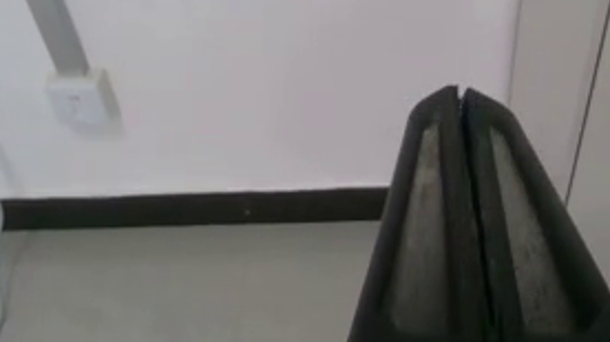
[request] What's the depth of the point at (350, 27) in this frame? (in cm) Digits only.
[reply] 82.9
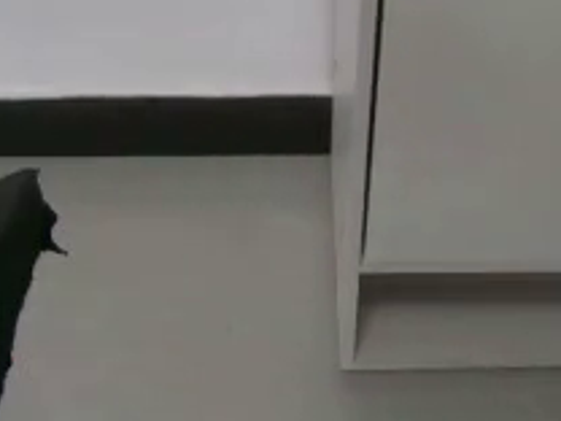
[request] What's the depth of the point at (136, 109) in this frame? (in cm) Digits only.
[reply] 79.5
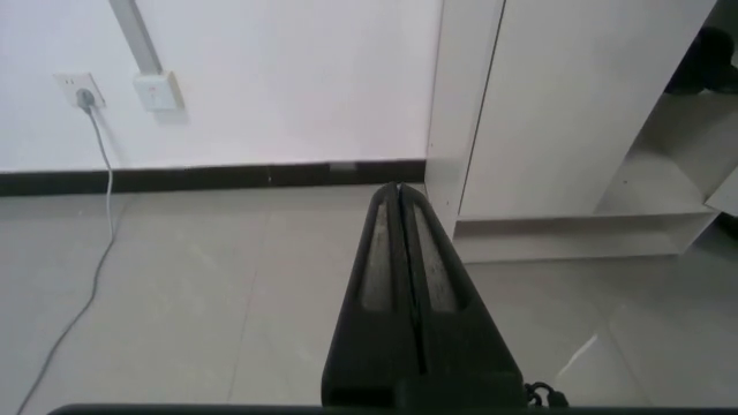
[request] What's the depth of the point at (403, 92) in this frame? (in cm) Digits only.
[reply] 74.2
